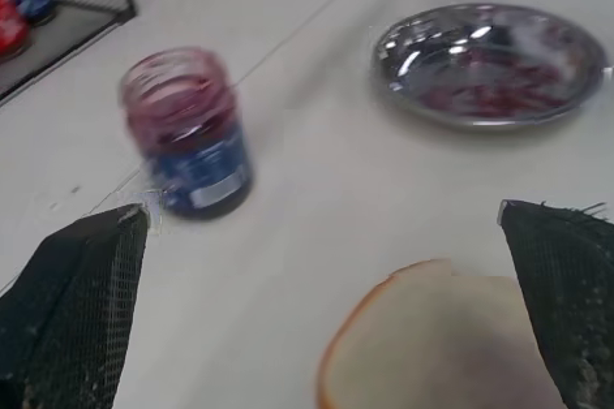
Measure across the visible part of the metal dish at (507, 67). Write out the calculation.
Physical size ~ 13.9 cm
Endpoints: (373, 67), (610, 67)
Apparent size = 610 - 373 = 237 px
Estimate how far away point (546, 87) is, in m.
0.321
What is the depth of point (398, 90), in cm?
32.7
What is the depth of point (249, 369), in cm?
22.2
